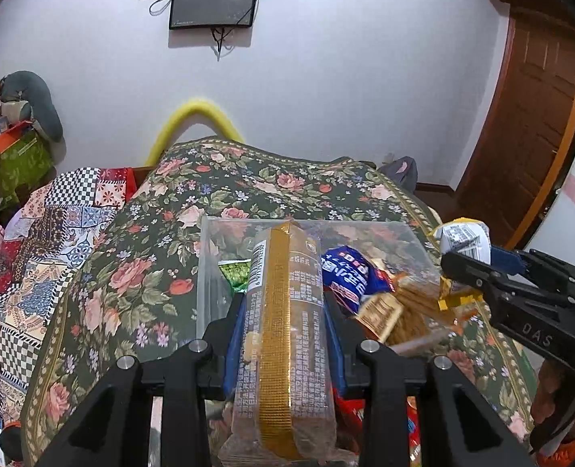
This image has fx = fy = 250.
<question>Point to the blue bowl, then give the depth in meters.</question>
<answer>I can't spot any blue bowl.</answer>
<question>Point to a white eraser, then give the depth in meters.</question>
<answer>The camera can't see the white eraser from here.</answer>
